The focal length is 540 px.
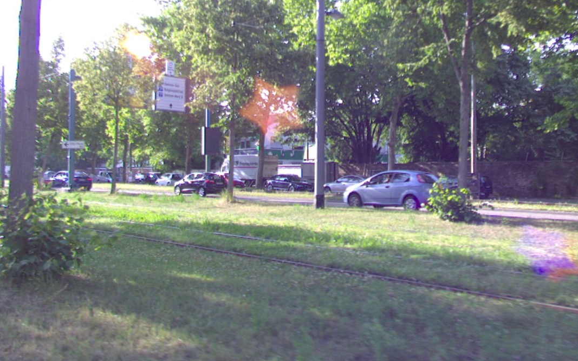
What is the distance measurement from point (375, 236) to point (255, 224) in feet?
12.5

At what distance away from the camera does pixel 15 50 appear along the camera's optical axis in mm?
6582

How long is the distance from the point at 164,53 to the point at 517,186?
32848mm

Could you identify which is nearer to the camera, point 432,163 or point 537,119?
point 537,119

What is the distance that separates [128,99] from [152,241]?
984 inches

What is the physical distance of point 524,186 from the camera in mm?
36983

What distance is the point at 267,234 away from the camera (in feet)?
36.7

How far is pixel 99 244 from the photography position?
415 inches

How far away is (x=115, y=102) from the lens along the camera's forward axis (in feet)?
93.6

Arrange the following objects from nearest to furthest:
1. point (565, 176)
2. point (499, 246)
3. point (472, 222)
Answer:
1. point (499, 246)
2. point (472, 222)
3. point (565, 176)

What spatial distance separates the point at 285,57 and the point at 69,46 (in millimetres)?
21237

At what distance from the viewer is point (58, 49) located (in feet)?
118

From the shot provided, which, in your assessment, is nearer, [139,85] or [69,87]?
[139,85]

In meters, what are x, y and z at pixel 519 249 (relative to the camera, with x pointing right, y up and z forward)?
(3.92, -1.15, 8.93)

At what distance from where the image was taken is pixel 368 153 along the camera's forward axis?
51518 millimetres

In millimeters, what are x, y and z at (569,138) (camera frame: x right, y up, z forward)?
(21316, 3088, 39263)

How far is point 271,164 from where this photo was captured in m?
58.3

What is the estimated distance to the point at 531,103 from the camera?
4208 centimetres

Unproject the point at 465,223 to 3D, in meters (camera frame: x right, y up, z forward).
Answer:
(4.65, -1.11, 13.89)

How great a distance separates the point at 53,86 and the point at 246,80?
21.6 meters

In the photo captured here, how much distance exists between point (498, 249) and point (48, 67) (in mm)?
33011

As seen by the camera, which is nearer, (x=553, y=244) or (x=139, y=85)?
(x=553, y=244)

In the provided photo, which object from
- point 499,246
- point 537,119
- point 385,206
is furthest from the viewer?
point 537,119
